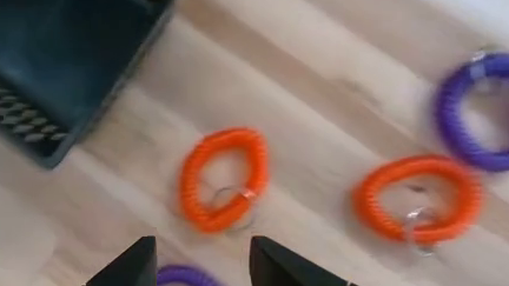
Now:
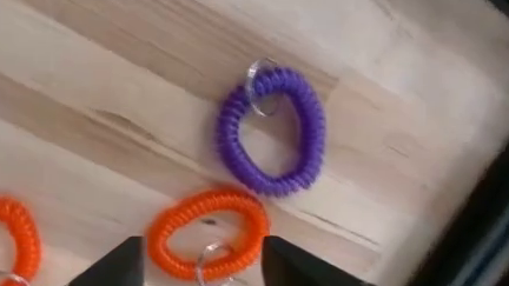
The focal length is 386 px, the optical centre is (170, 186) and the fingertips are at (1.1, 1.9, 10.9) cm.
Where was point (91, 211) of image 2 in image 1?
[312, 157]
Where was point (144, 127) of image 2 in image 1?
[369, 95]
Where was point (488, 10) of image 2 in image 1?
out of view
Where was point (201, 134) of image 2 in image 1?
[420, 107]
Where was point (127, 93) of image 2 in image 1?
[359, 65]
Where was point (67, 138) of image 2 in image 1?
[305, 93]
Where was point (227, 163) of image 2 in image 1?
[444, 132]
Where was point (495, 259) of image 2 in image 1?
out of view
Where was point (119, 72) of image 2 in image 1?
[355, 49]
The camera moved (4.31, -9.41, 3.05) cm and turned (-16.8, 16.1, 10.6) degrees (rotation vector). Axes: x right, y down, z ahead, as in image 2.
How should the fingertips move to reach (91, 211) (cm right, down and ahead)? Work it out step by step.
In image 1: (312, 157)
Lens distortion: small
Corrected for the turn = (312, 157) rotated by (16.8, -16.1, -10.6) degrees = (185, 26)
Disparity in y = 26 − 211 = -185 px
Pixels from centre = 26 − 186 = -160 px
Depth = (focal length × move down − pixels from centre × move ahead) ÷ disparity = (386 × (-9.41) − (-160) × 3.05) ÷ (-185) = (-3632.26 − (-488)) ÷ (-185) = -3144.26 ÷ (-185) = 17.0 cm
Right of the camera = (x − centre x) × depth ÷ focal length = (91 − 170) × 17.0 ÷ 386 = -3.5 cm
Down from the camera = (y − centre y) × depth ÷ focal length = (211 − 186) × 17.0 ÷ 386 = 1.1 cm
From the fingertips = (right, down, depth) − fingertips = (-3.5, 1.1, 17.0) − (1.1, 1.9, 10.9) = (-4.6, -0.8, 6.1) cm
Between the fingers? no
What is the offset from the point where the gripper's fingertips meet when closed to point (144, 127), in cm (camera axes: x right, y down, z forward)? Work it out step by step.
In image 1: (369, 95)
Lens distortion: small
Corrected for the turn = (369, 95) rotated by (16.8, -16.1, -10.6) degrees = (232, -49)
Disparity in y = -49 − 127 = -176 px
Pixels from centre = -49 − 186 = -235 px
Depth = (focal length × move down − pixels from centre × move ahead) ÷ disparity = (386 × (-9.41) − (-235) × 3.05) ÷ (-176) = (-3632.26 − (-716.75)) ÷ (-176) = -2915.51 ÷ (-176) = 16.6 cm
Right of the camera = (x − centre x) × depth ÷ focal length = (144 − 170) × 16.6 ÷ 386 = -1.1 cm
Down from the camera = (y − centre y) × depth ÷ focal length = (127 − 186) × 16.6 ÷ 386 = -2.5 cm
From the fingertips = (right, down, depth) − fingertips = (-1.1, -2.5, 16.6) − (1.1, 1.9, 10.9) = (-2.2, -4.4, 5.7) cm
Between the fingers? no
